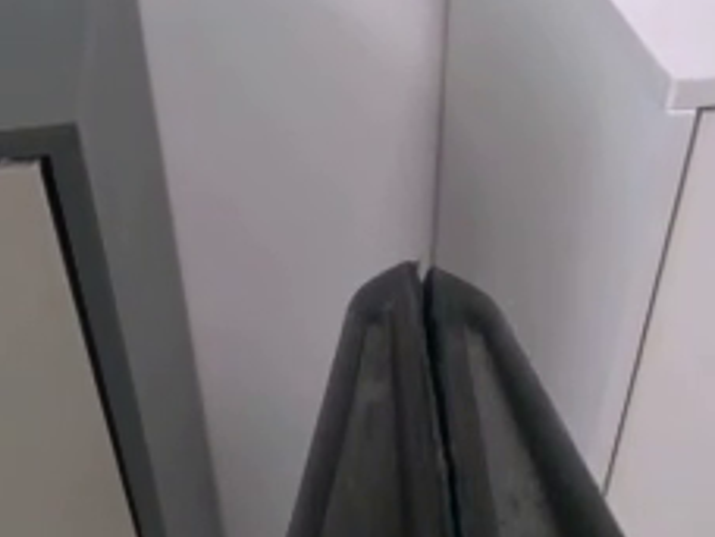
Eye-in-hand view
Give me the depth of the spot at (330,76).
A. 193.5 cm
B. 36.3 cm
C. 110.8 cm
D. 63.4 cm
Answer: D.
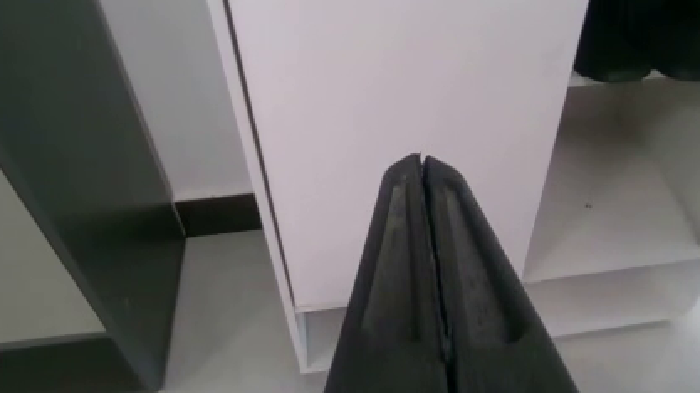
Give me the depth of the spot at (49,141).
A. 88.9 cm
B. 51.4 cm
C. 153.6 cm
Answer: B.
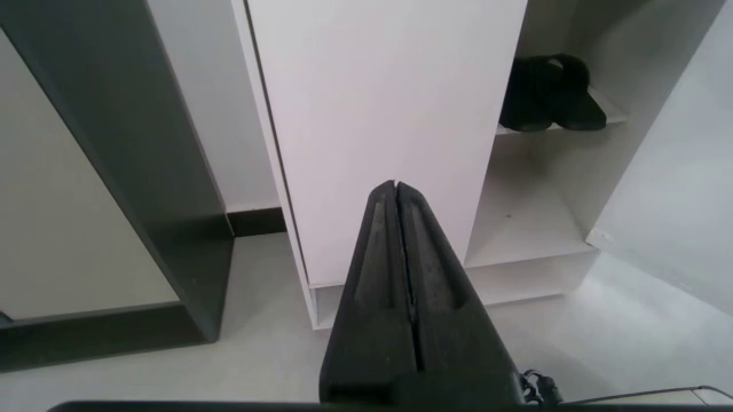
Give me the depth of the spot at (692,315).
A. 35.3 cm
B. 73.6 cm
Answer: B.
